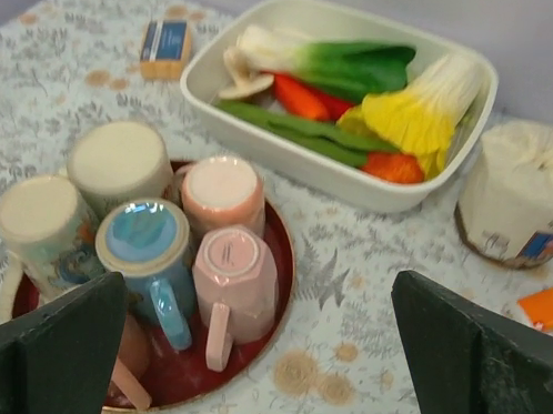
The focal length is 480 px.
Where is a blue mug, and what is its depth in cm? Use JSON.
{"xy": [141, 241], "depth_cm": 42.4}
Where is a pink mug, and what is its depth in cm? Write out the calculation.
Pixel: (232, 269)
Edge pixels: (198, 302), (277, 291)
Size in the image = √((277 − 198)² + (302 − 291)²) = 80 px
Actual size ≈ 7.2 cm
Distance from the camera = focal length × actual size ÷ size in the image = 480 × 7.2 ÷ 80 = 43.2 cm
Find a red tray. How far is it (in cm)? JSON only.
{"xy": [177, 380], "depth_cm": 46.5}
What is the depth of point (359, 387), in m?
0.460
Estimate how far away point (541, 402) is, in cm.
7.1
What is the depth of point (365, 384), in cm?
46.1
